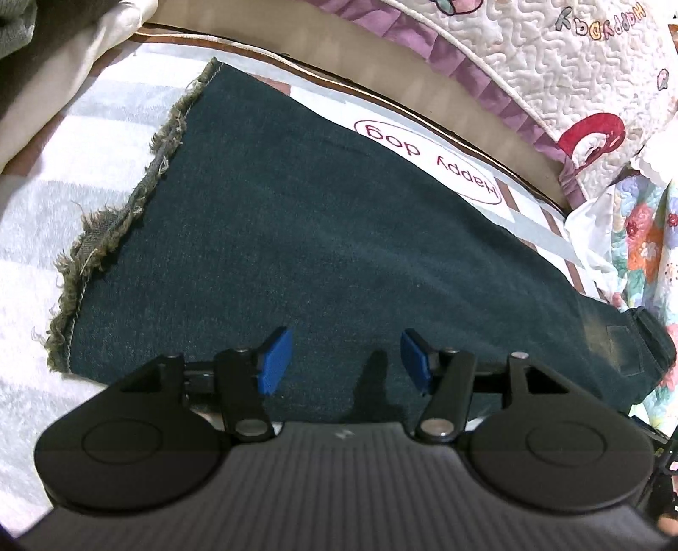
Find which of point column 404, row 60 and point column 268, row 273 lies farther from the camera.
point column 404, row 60
Find which of point column 391, row 287 and point column 457, row 181 lies farther from the camera.
point column 457, row 181
Find which of point column 514, row 444 and point column 252, row 385 lies farther from the camera.
point column 252, row 385
What distance separates point column 391, row 287 from point column 457, row 181? A rough figure will do.
~26 cm
For the log: distance between point column 404, row 60 and point column 514, row 444? A rough figure will do.
~46 cm
How far away from the viewer does point column 320, row 212 sit? A rough figure will do.
~22 cm
Estimate the distance that separates point column 268, row 273 and point column 320, row 212. A rough figure will do.
~7 cm
